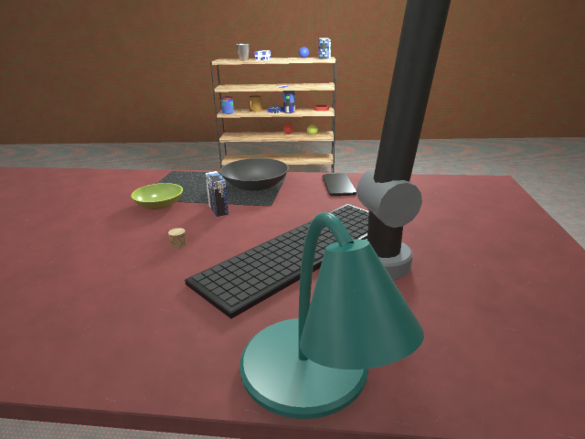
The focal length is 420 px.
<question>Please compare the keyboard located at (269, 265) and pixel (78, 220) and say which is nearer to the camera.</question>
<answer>Looks like the keyboard located at (269, 265).</answer>
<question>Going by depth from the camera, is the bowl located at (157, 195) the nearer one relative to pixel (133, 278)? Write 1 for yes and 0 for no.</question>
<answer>0</answer>
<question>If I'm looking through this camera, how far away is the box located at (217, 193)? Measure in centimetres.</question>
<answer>94.9 centimetres.</answer>
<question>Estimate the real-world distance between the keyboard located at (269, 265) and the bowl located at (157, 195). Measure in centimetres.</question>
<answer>46.2 centimetres or so.</answer>
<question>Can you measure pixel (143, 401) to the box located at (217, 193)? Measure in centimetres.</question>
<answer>approx 51.8 centimetres</answer>
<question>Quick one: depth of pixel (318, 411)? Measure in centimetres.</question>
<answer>Maybe 47.6 centimetres.</answer>
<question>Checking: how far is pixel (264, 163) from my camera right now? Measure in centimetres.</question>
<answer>That's 119.9 centimetres.</answer>
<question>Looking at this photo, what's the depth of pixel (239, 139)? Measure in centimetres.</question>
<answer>Around 286.1 centimetres.</answer>
